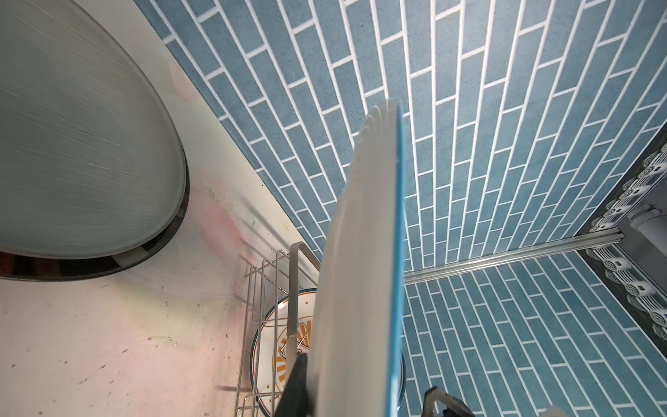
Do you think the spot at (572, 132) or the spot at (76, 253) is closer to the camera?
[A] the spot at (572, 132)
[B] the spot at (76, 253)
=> B
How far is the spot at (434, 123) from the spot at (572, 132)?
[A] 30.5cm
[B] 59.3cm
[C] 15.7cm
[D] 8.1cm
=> A
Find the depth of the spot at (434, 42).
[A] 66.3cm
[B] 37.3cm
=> B
